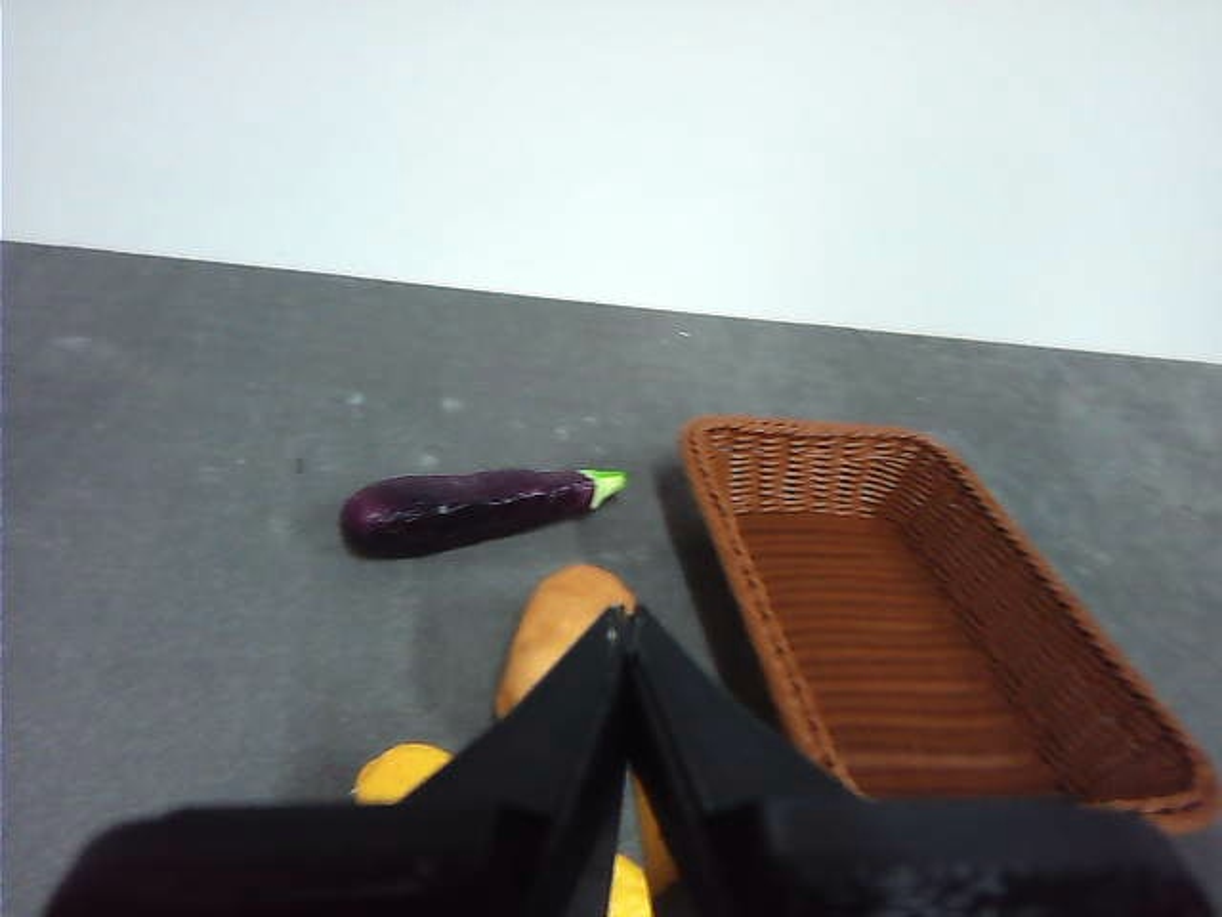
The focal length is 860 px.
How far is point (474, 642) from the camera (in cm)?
44.0
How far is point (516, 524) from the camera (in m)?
0.503
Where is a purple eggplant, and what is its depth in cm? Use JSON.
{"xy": [417, 514], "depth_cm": 46.1}
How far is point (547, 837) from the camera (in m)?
0.073
